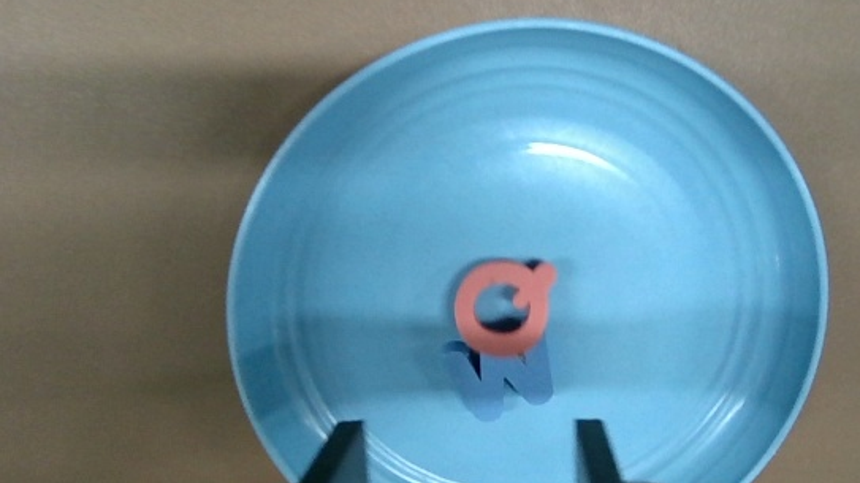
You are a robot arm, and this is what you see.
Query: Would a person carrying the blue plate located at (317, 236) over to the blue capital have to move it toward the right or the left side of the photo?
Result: right
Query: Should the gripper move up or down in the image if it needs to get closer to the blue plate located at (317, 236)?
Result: up
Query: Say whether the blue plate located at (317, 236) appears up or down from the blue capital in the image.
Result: up
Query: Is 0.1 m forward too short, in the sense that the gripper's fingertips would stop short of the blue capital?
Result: no
